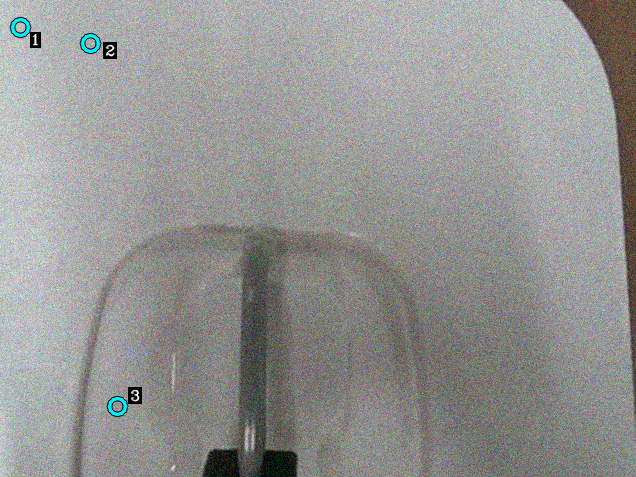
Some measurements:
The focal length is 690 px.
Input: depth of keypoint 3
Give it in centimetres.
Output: 18.7
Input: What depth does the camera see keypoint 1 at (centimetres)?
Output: 18.8
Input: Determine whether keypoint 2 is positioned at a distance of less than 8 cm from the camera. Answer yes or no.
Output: no
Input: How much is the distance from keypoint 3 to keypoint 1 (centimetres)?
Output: 10.8
